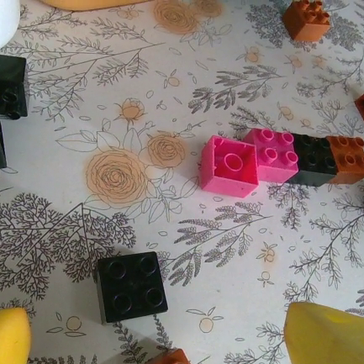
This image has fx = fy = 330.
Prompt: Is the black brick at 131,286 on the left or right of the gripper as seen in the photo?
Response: left

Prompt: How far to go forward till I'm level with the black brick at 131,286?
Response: 5.9 cm

